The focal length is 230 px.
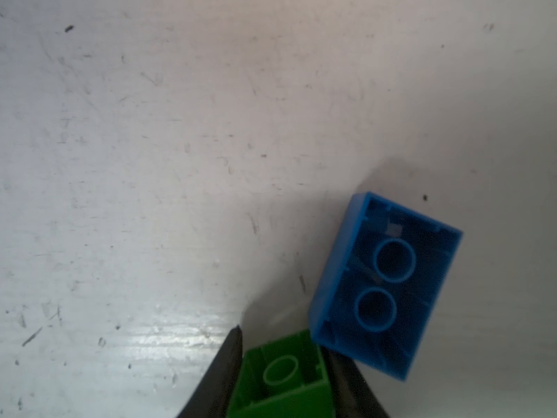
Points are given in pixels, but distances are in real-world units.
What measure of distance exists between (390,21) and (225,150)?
8.3cm

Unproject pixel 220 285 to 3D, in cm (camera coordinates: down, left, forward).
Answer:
(3.0, 2.4, 10.0)

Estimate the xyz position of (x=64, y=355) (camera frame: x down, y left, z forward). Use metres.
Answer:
(0.059, 0.092, 0.104)

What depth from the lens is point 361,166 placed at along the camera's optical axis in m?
0.095

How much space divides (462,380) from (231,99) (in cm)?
14.3

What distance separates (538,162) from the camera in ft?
0.297

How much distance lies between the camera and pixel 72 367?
104 mm

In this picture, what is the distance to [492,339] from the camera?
9.3 cm

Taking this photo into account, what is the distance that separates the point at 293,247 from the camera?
0.097m

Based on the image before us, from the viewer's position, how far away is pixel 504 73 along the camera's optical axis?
0.297 ft

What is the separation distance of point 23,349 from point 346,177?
0.155 m

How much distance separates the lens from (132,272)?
0.101 metres

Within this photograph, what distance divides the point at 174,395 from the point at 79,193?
90mm

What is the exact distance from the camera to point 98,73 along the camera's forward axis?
0.327ft
